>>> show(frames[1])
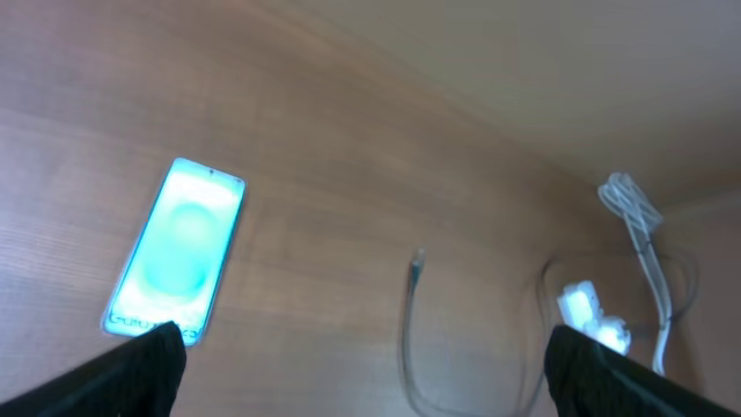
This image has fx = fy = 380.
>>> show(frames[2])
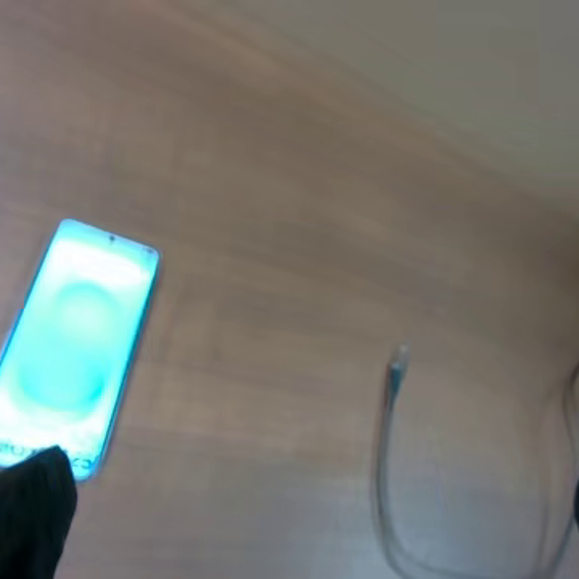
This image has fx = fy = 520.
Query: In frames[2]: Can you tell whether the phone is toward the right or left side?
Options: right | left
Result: left
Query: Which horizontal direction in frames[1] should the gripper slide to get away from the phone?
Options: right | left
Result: right
